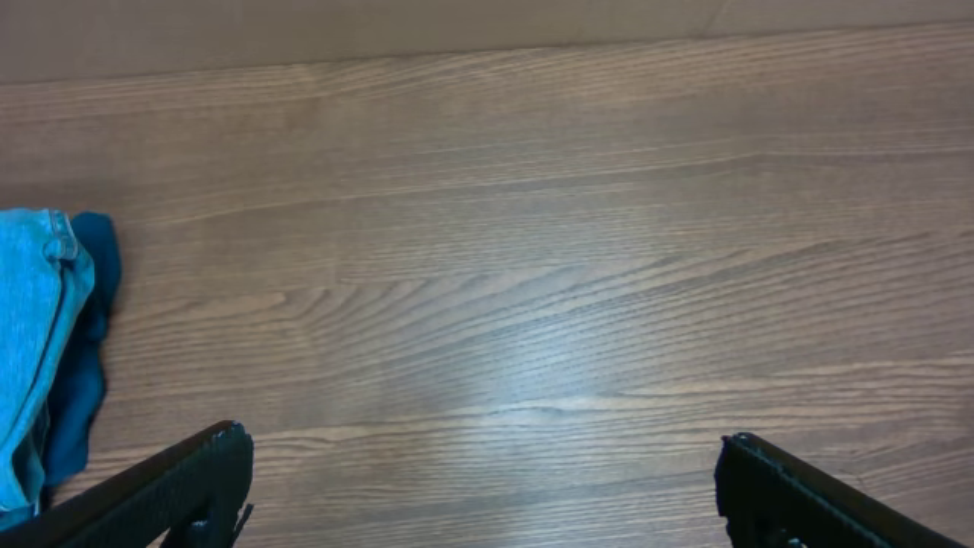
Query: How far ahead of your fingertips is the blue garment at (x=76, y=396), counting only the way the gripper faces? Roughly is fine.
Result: Around 24 centimetres to go.
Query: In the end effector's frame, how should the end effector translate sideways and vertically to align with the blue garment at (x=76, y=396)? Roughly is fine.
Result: Shift 33 centimetres left and 19 centimetres down.
